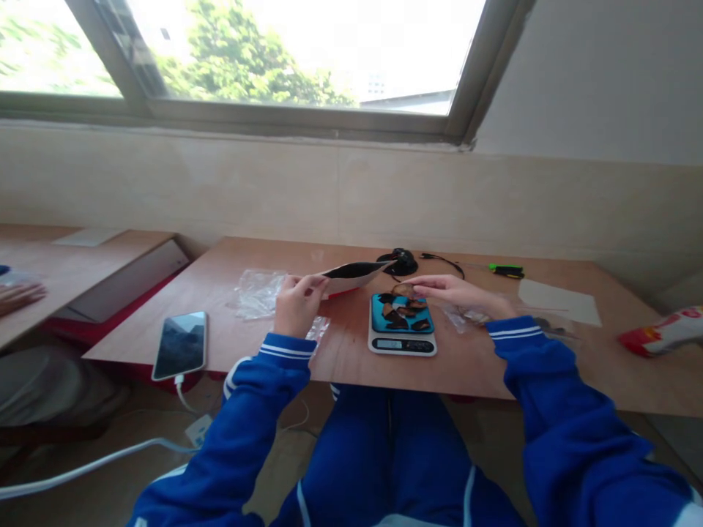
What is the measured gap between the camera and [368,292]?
60.0 centimetres

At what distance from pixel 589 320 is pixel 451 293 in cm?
45.1

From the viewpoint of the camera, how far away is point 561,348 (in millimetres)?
265

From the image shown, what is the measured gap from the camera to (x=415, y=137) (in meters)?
0.525

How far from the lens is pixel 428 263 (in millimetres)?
713

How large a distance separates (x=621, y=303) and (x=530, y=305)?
0.779 ft

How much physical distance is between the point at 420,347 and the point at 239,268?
1.724ft

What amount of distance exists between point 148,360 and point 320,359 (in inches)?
12.06

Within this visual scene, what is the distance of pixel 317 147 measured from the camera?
55.6 cm

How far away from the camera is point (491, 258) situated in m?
0.741

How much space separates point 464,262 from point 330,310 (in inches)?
18.51

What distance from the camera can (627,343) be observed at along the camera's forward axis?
0.449 meters

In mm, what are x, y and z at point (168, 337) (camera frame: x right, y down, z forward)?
(-356, 194, 466)

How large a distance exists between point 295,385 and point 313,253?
1.669 ft

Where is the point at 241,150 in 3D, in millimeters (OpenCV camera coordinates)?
(-268, -366, 586)

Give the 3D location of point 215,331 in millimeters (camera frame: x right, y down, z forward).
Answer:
(-281, 189, 494)

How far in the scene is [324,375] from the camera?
41.7cm

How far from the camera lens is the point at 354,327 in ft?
1.647
